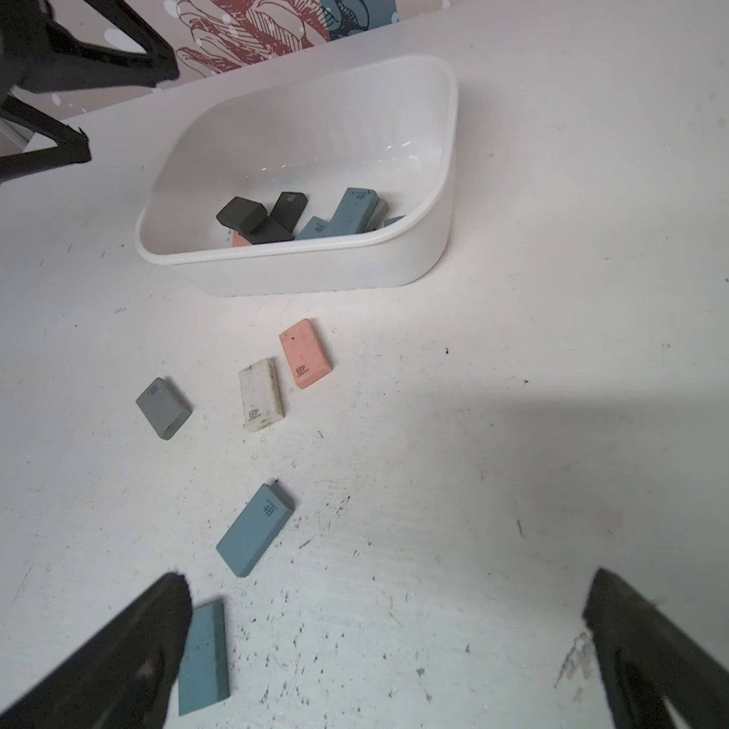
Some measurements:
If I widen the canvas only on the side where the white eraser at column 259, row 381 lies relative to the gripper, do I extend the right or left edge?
Left.
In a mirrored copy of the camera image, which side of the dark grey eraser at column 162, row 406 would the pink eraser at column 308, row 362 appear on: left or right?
Left.
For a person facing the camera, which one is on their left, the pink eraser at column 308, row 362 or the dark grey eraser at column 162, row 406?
The pink eraser.
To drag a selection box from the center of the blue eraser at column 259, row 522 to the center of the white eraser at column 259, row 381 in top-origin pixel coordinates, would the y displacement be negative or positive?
Negative.
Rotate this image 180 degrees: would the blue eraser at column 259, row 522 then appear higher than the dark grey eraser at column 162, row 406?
Yes.
